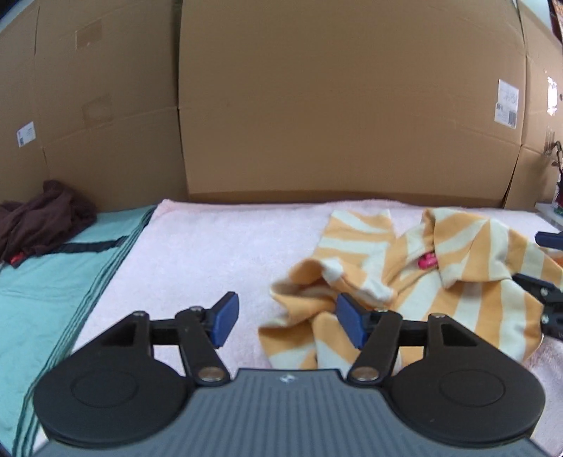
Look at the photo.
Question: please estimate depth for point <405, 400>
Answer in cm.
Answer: about 4.9 centimetres

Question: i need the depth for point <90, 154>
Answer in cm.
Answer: about 37.0 centimetres

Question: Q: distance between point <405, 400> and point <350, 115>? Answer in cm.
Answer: about 38.1 centimetres

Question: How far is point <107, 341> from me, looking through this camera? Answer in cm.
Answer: about 7.2 centimetres

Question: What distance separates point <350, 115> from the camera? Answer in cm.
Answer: about 35.6 centimetres

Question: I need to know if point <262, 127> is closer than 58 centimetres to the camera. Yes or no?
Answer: yes

